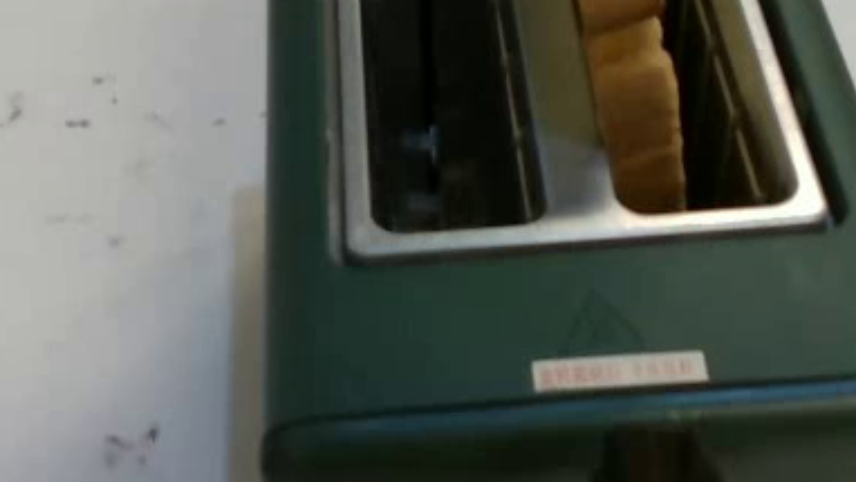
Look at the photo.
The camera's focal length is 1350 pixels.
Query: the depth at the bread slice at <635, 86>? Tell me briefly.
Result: The depth is 26.4 centimeters.
